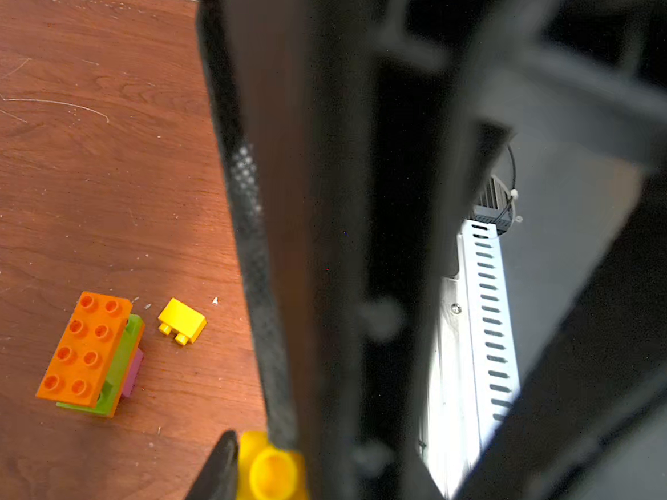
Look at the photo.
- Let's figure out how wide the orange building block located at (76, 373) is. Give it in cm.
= 3.4
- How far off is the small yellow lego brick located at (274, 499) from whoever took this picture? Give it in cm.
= 8.3
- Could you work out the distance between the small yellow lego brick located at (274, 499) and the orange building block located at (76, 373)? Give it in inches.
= 8.1
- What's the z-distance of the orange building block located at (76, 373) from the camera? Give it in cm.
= 23.3
